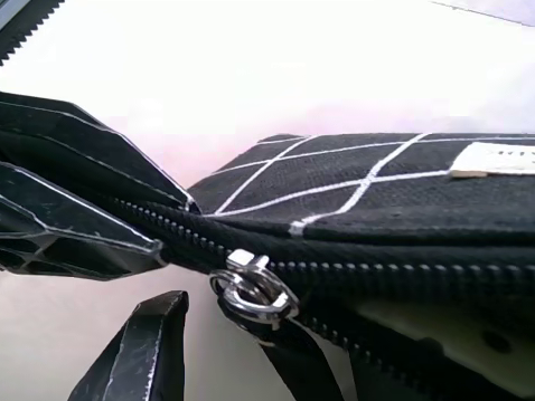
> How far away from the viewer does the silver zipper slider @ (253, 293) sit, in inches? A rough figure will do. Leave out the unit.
3
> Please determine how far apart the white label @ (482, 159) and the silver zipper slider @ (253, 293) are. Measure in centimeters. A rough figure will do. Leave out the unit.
5
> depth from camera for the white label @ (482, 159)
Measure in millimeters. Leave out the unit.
77
